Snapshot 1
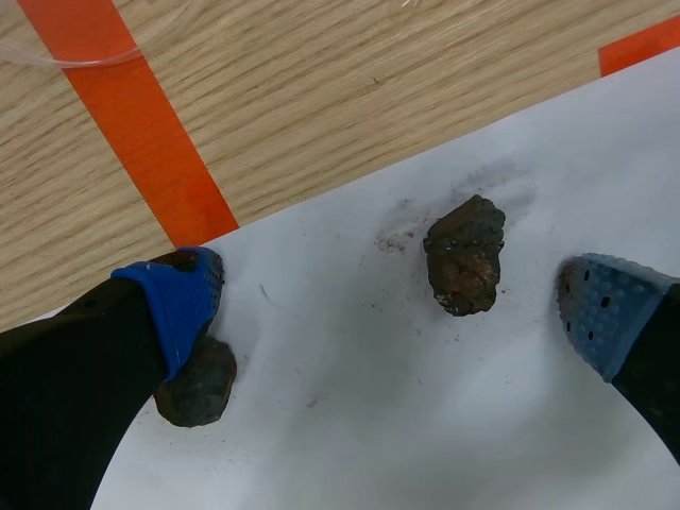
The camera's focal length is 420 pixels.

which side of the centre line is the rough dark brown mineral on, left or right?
right
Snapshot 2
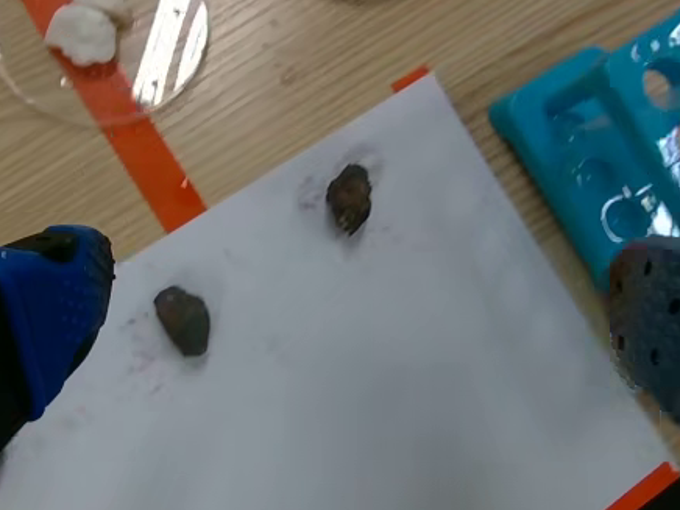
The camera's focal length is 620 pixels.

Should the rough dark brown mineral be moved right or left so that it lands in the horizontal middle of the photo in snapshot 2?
right
